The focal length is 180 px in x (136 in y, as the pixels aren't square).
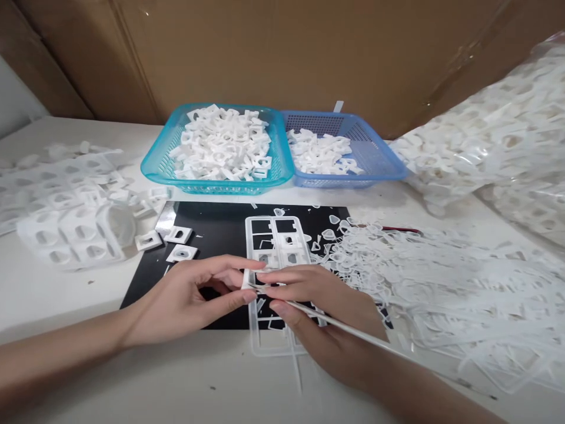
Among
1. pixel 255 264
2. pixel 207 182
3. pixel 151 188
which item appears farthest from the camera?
pixel 151 188

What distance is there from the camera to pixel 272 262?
9.35 inches

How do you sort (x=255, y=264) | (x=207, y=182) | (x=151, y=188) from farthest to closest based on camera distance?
(x=151, y=188) > (x=207, y=182) > (x=255, y=264)

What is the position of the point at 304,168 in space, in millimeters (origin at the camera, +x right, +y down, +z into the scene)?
(38, -105, 332)

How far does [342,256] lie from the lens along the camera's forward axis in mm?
264

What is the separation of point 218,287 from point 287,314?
0.290ft

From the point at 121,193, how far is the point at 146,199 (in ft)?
0.115

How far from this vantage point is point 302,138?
1.336 ft

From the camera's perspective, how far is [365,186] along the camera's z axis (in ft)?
1.196

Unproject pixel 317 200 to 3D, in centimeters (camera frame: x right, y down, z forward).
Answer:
(5.8, -2.6, 32.6)

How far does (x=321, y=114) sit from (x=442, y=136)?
234mm

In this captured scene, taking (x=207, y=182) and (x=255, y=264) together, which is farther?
(x=207, y=182)

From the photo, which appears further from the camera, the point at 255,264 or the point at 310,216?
the point at 310,216

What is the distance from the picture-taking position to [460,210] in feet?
1.223

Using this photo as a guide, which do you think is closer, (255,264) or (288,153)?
(255,264)

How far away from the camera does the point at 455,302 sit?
244mm

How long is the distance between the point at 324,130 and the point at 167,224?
0.433m

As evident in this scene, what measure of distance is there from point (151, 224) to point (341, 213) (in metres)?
0.295

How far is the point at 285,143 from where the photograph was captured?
1.012 ft

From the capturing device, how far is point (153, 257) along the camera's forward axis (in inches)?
8.54

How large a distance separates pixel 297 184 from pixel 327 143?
0.167 meters

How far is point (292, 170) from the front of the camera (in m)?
0.269

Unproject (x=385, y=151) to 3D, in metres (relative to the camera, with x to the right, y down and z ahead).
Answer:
(0.183, -0.148, 0.360)
